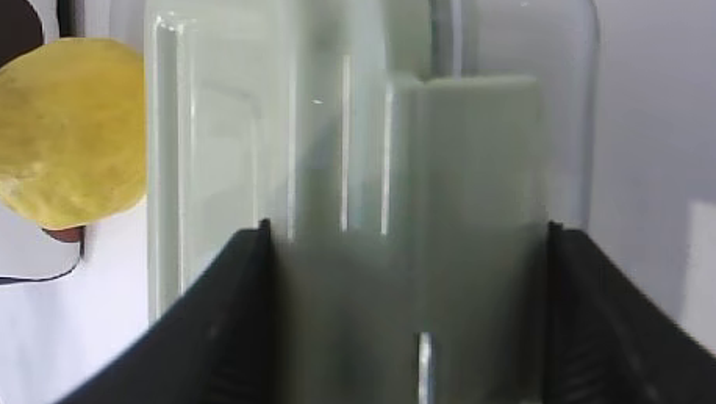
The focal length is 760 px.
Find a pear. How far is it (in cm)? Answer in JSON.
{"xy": [47, 132], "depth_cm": 26.6}
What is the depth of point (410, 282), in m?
0.096
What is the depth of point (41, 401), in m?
0.476
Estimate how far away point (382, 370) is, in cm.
9.9
